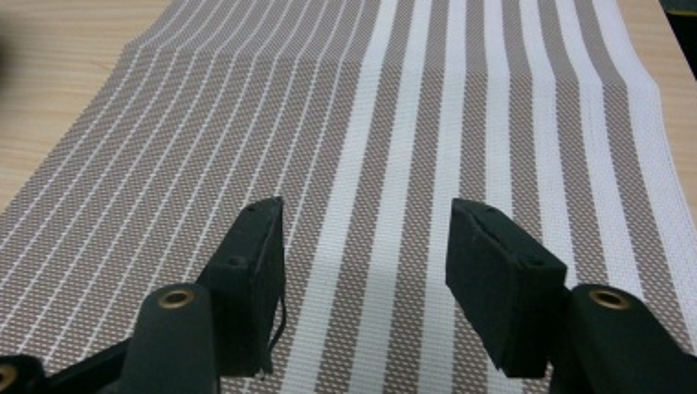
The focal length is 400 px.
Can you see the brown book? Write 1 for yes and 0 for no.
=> 0
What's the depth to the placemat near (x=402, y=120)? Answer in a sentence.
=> The placemat near (x=402, y=120) sits about 0.208 m away.
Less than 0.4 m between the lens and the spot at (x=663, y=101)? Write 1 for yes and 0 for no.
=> 1
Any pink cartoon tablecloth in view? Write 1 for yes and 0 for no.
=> 0
